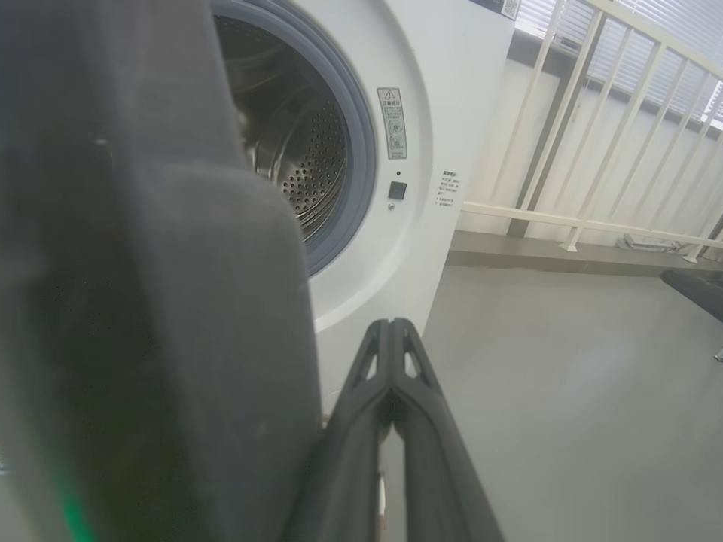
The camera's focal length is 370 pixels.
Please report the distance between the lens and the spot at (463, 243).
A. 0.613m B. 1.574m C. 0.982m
B
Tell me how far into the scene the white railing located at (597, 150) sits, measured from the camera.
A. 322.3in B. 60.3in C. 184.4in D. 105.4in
B
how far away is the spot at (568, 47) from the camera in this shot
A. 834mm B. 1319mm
B
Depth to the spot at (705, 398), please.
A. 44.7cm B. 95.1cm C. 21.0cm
B
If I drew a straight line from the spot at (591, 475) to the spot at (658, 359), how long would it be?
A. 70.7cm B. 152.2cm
A
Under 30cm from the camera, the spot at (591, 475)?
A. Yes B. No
B
